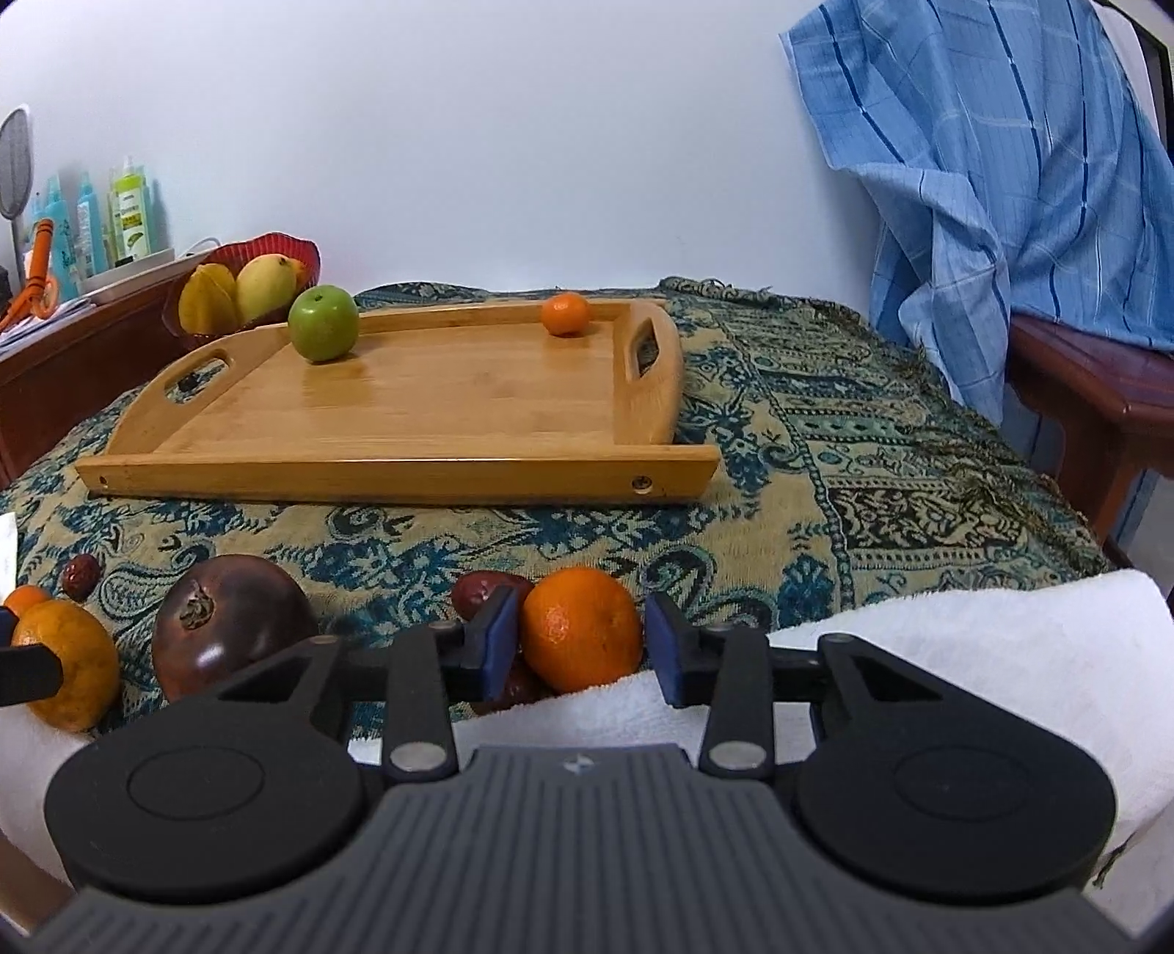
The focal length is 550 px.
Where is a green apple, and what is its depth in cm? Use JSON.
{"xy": [322, 323], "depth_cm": 37.0}
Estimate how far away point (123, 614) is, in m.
0.18
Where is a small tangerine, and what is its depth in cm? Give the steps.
Location: (565, 315)
Endpoints: (539, 315), (591, 315)
Span in pixels = 591 − 539 = 52 px
Real span ≈ 3.9 cm
Distance from the camera = focal length × real span / span in pixels = 550 × 3.9 / 52 = 41.2 cm
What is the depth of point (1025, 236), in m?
0.48
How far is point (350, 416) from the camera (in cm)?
30.6
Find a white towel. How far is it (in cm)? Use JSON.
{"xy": [916, 630], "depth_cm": 14.8}
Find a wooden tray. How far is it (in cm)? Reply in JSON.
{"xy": [396, 470], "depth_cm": 22.8}
